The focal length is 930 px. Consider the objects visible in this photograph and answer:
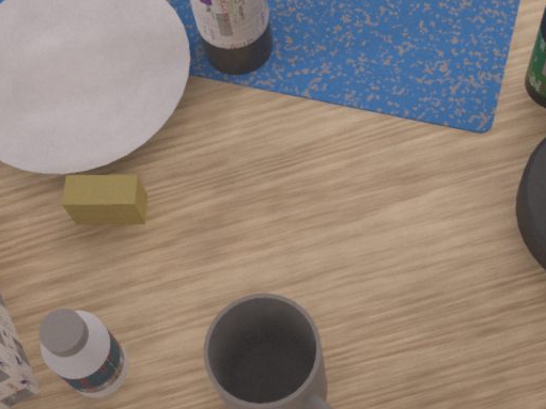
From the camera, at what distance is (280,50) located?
799mm

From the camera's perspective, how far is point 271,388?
67.4cm

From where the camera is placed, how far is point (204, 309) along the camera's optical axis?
0.71 meters

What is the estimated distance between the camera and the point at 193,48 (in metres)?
0.81

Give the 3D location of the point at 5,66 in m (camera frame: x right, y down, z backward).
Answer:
(-0.233, -0.120, -0.810)

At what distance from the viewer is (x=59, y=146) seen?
76.7 cm

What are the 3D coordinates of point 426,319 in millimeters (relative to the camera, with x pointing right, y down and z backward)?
(115, 86, -690)

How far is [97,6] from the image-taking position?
2.709ft

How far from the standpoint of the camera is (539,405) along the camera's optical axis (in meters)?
0.66

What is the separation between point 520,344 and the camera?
0.68 m

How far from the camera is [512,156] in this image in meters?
0.74
